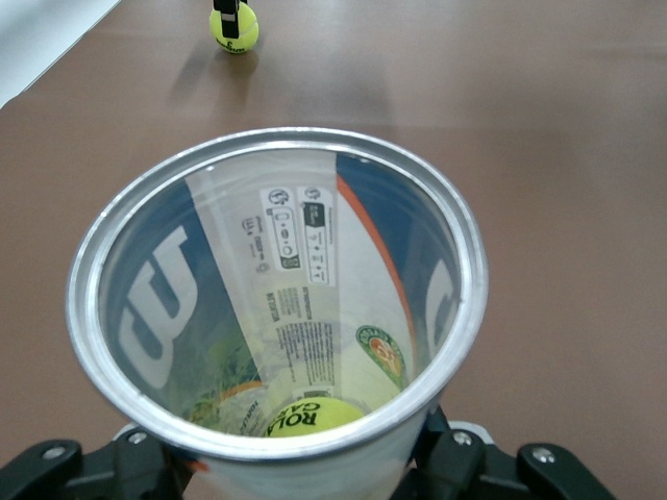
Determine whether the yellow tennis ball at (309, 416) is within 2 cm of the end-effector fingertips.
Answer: nope
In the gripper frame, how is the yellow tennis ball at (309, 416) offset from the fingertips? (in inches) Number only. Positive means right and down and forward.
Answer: [-0.1, 0.8, 1.3]
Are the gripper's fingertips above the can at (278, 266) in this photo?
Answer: nope
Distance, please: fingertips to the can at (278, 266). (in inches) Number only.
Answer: 2.3
